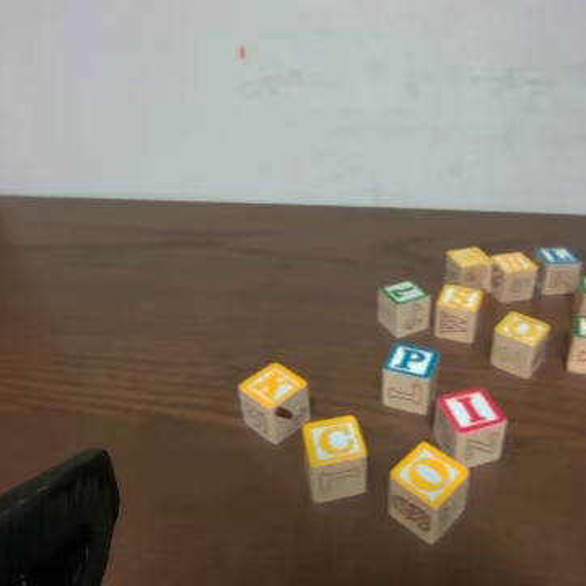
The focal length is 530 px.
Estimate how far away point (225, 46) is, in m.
0.546
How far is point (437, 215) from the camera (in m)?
0.600
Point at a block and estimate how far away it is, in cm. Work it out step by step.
Pixel: (430, 474)
Edge pixels: (403, 523), (452, 458)
Apparent size = √((452 − 403)² + (523 − 458)²) = 81 px
Physical size ≈ 4.1 cm
Depth = focal length × physical size / apparent size = 530 × 4.1 / 81 = 26.8 cm
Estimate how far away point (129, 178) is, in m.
0.632
